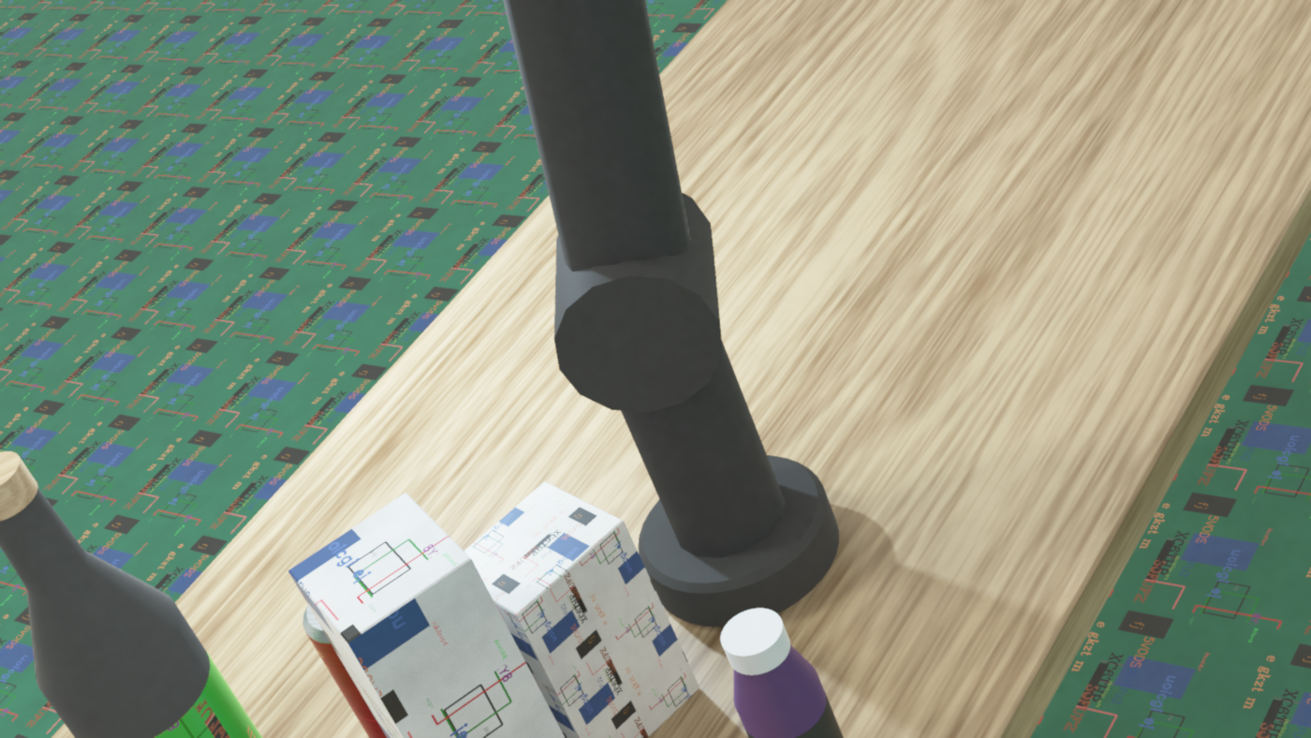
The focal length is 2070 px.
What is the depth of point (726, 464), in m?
1.119
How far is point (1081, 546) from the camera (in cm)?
111.9
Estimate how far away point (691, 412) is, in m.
1.093
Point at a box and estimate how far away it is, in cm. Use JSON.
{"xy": [584, 616], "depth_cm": 105.7}
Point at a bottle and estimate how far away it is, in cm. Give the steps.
Location: (774, 681)
Edge pixels: (733, 699), (812, 667)
Size in the image = √((812 − 733)² + (699 − 667)²) = 85 px
Real size ≈ 4.0 cm
Distance from the camera = focal length × real size / size in the image = 2070 × 4.0 / 85 = 97.4 cm
